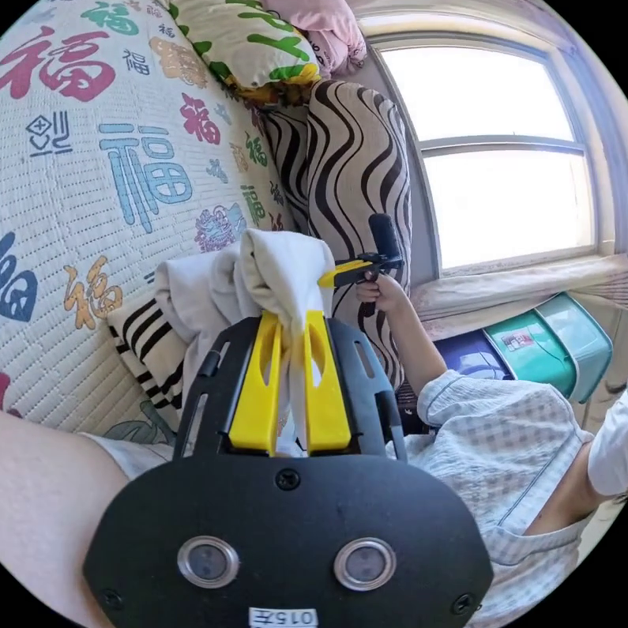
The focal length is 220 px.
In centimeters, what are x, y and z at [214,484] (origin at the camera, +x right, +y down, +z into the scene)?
(-2.4, 4.3, 4.2)

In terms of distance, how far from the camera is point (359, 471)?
0.161 ft

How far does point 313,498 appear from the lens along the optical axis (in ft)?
0.141

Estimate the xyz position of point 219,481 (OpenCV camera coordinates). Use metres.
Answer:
(-0.023, 0.043, 0.043)

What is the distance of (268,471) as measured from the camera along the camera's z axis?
4.8cm

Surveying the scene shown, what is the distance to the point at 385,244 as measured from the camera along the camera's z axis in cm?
37.8

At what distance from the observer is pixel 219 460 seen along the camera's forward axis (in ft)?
0.158

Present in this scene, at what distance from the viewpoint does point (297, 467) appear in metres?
0.050

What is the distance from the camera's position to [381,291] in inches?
15.57

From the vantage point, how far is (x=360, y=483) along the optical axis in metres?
0.047

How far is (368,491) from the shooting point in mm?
45
